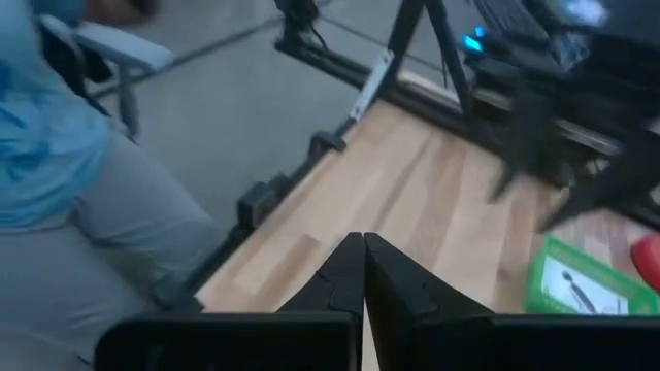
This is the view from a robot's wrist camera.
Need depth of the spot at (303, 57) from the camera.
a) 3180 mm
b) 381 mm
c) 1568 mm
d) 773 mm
d
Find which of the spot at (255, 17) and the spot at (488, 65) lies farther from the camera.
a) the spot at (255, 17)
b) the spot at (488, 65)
a
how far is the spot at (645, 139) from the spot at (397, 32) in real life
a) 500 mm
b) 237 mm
a
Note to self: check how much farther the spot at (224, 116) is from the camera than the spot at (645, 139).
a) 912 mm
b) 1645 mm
b
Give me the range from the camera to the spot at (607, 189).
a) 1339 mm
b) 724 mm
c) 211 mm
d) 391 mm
c
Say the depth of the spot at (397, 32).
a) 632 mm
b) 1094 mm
a
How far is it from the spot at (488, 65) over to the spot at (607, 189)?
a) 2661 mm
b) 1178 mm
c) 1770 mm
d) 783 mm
d
